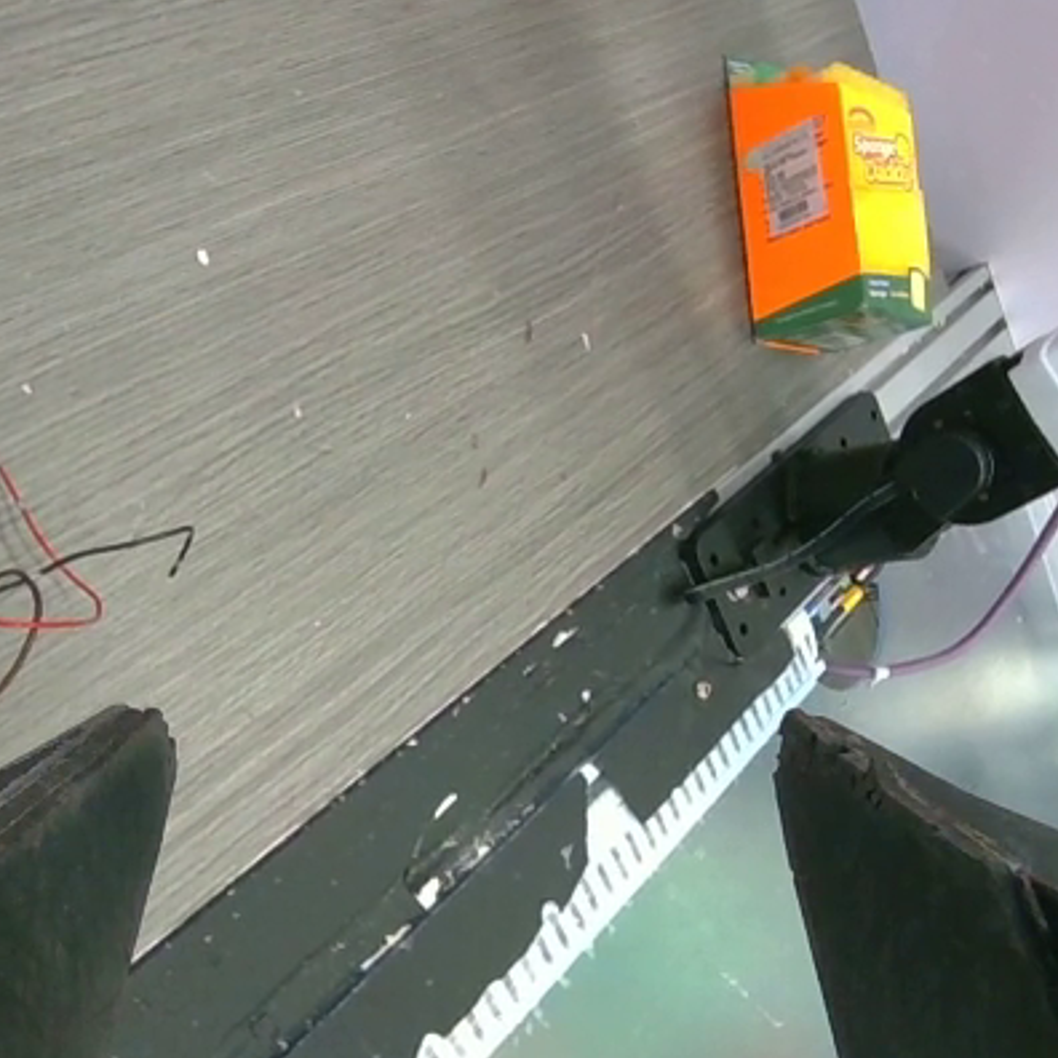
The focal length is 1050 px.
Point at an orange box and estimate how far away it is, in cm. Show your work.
Location: (826, 169)
Opposite edges: (817, 74), (847, 345)
Apparent span = sqrt((847 - 817)^2 + (345 - 74)^2) = 273 px
True span ≈ 13.7 cm
Distance from the camera = focal length * true span / apparent span = 1050 * 13.7 / 273 = 52.7 cm
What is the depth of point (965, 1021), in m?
0.09
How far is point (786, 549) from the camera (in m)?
0.55
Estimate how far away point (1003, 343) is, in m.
0.76
